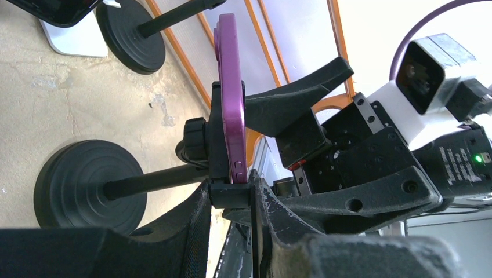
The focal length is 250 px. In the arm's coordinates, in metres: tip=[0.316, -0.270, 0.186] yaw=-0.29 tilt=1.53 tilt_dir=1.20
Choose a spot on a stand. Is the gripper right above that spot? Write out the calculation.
Stand: pixel (130, 30)
Where the gripper would land: (51, 226)
Offset right in the image ≈ -0.031 m (as if seen from straight overhead; perspective puts the point's pixel right of the landing spot)
Offset up in the image ≈ 0.253 m
Image right, in the arm's axes = (cos(yaw), sin(yaw)) = (cos(-0.29), sin(-0.29)) = (0.958, -0.286)
Image up, in the arm's axes = (-sin(yaw), cos(yaw)) = (0.286, 0.958)
Move = offset right × image right + offset up × image up = -0.031 × (0.958, -0.286) + 0.253 × (0.286, 0.958) = (0.043, 0.251) m
New position = tip + move = (0.316, -0.270) + (0.043, 0.251) = (0.359, -0.019) m
Distance to move = √(0.043² + 0.251²) = 0.255 m
Lined up (within 0.02 m)? 0.255 ≥ 0.02, so no
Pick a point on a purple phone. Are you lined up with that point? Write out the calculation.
Purple phone: pixel (224, 32)
Where the gripper would land: (51, 226)
Offset right in the image ≈ -0.066 m (as if seen from straight overhead; perspective puts the point's pixel right of the landing spot)
Offset up in the image ≈ 0.040 m
Image right, in the arm's axes = (cos(yaw), sin(yaw)) = (cos(-0.29), sin(-0.29)) = (0.958, -0.286)
Image up, in the arm's axes = (-sin(yaw), cos(yaw)) = (0.286, 0.958)
Move = offset right × image right + offset up × image up = -0.066 × (0.958, -0.286) + 0.040 × (0.286, 0.958) = (-0.052, 0.057) m
New position = tip + move = (0.316, -0.270) + (-0.052, 0.057) = (0.264, -0.213) m
Distance to move = √((-0.052)² + 0.057²) = 0.077 m
Lined up (within 0.02 m)? 0.077 ≥ 0.02, so no
